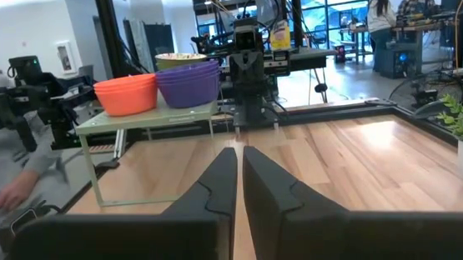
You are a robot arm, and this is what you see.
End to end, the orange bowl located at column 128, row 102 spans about 99 mm.
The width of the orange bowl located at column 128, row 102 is 44 mm.
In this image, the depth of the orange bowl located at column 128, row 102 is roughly 487 mm.
